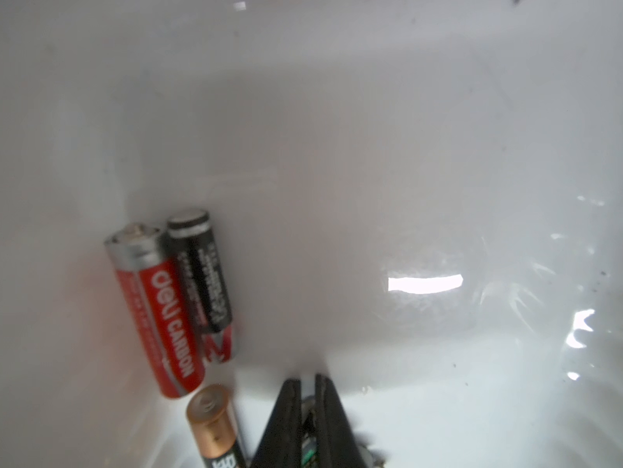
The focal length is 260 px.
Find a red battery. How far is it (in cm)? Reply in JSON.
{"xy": [139, 250], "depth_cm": 6.4}
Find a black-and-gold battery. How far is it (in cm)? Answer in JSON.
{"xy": [211, 420], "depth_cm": 8.4}
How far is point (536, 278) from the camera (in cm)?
7.5
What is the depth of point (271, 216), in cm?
7.0
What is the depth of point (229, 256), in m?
0.075
